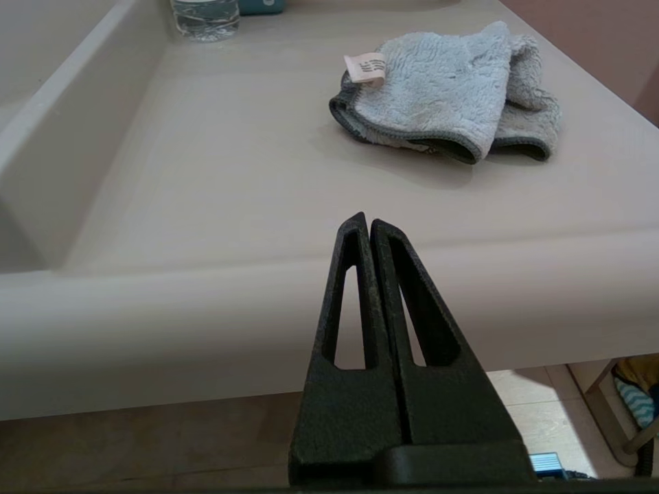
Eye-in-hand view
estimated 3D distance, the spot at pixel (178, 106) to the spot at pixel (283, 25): 18.5 cm
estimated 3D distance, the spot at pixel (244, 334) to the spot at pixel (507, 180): 17.7 cm
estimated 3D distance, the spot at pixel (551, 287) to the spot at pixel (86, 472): 105.5 cm
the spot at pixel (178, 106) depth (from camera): 34.3 cm
